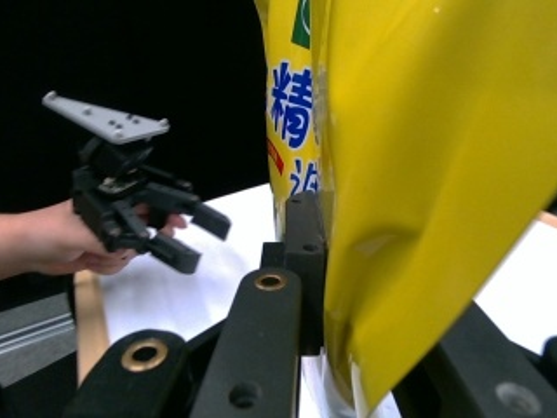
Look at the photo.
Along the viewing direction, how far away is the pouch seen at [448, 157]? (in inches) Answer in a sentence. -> The depth of the pouch seen at [448, 157] is 1.8 in.
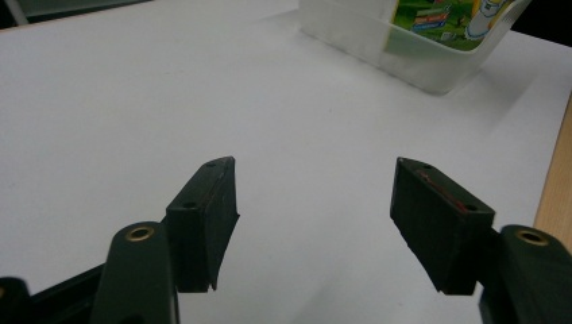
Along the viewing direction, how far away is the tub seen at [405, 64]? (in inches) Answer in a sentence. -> The depth of the tub seen at [405, 64] is 14.1 in.
